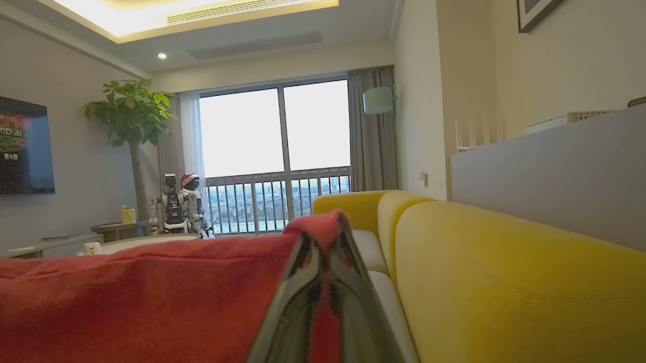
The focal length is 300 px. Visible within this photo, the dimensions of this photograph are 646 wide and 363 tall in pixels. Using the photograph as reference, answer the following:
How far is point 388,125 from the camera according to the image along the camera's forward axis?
354.5cm

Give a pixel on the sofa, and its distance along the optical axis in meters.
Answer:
(543, 301), 0.338 meters

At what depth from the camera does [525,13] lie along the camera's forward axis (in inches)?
46.42

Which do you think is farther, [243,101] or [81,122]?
[243,101]

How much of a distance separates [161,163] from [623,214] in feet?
13.617

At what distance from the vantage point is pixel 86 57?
9.941ft

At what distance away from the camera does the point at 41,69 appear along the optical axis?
99.62 inches

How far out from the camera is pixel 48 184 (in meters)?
2.377

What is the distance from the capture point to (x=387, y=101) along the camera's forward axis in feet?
9.990

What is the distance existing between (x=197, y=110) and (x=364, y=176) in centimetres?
234.5

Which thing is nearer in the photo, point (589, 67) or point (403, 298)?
point (589, 67)

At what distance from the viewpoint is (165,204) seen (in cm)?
273.5

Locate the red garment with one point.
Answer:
(111, 314)

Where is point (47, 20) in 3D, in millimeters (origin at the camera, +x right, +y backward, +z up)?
(-2362, -2582, 1388)

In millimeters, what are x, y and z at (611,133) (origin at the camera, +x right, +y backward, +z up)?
(496, -514, 83)

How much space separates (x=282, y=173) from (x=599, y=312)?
3.738 metres

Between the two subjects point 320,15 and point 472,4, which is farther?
point 320,15

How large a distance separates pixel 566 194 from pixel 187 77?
13.603 feet

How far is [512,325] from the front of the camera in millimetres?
360
